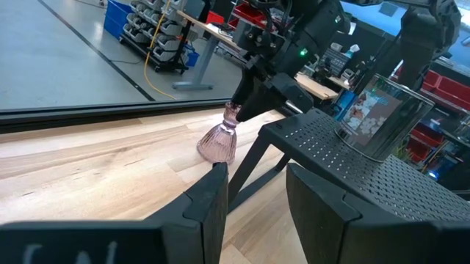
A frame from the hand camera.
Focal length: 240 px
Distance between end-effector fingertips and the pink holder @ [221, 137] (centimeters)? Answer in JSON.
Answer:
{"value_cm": 28.3}
